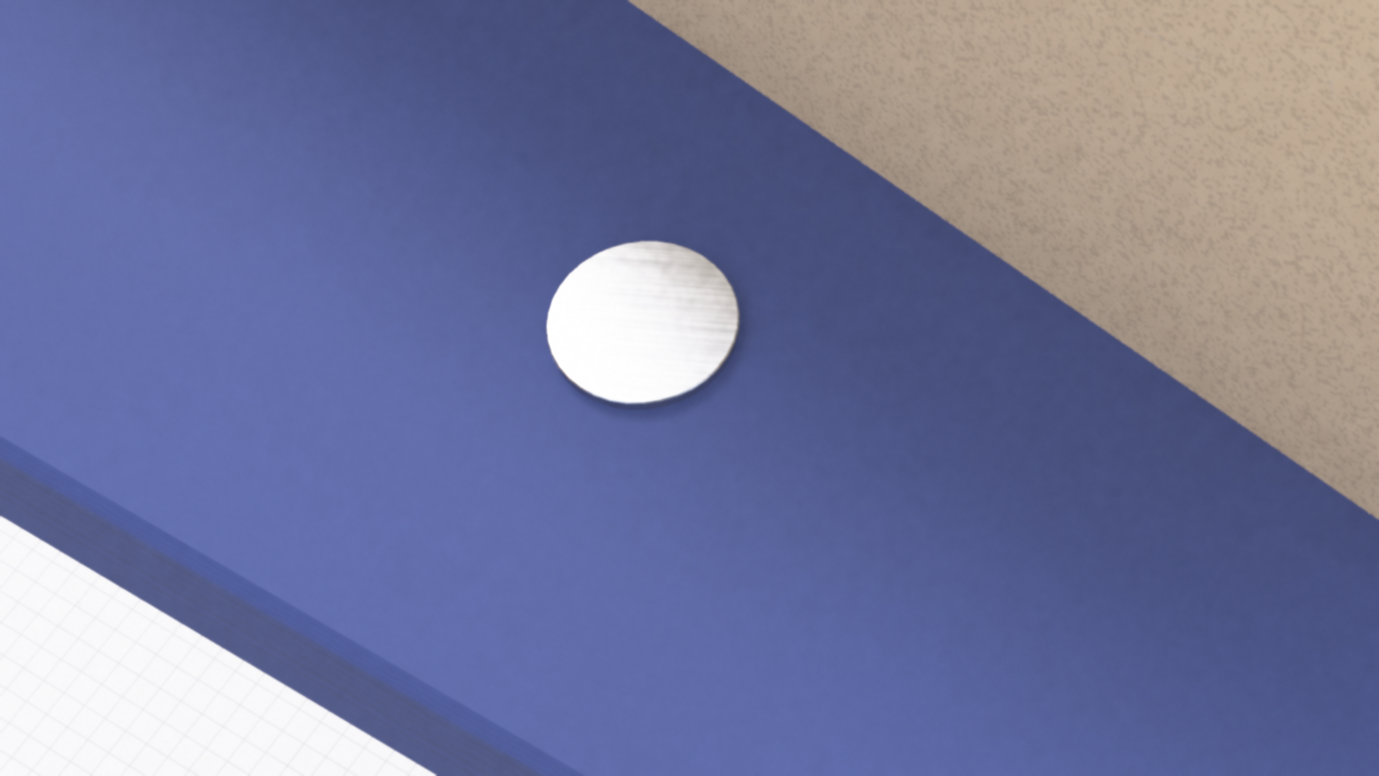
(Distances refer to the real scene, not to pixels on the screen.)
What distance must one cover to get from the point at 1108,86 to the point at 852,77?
0.172ft

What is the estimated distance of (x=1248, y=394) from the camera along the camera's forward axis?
0.340 m

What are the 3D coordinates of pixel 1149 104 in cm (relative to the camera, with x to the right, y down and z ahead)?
(5.3, -3.2, 31.1)

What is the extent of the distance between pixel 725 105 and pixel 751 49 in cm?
1.0

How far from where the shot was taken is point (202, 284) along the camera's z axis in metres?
0.374

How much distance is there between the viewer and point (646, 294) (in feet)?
1.192

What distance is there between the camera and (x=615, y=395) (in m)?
0.355

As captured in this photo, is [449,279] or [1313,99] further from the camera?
[449,279]

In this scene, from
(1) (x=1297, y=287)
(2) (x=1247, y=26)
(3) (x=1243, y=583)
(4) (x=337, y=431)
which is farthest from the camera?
(4) (x=337, y=431)

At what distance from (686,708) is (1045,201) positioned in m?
0.079

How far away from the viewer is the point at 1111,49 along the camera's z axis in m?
0.309

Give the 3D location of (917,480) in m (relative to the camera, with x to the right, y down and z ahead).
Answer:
(0.029, 0.012, 0.347)

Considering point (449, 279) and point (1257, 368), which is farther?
point (449, 279)

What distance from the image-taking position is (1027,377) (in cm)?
35.3

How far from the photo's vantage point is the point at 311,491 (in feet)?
1.162

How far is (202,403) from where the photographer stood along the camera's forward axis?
1.192ft

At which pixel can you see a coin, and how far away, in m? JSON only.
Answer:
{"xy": [643, 325], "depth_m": 0.361}
